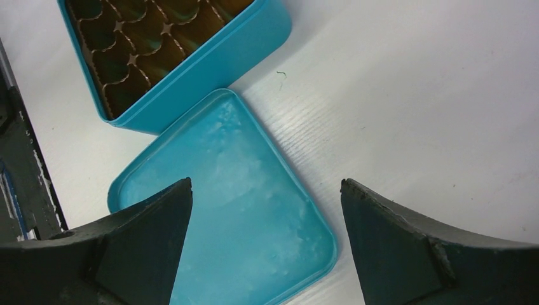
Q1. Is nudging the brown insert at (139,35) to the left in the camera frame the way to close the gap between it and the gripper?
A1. No.

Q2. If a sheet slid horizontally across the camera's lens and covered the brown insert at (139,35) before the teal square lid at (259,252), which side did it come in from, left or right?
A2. Left.

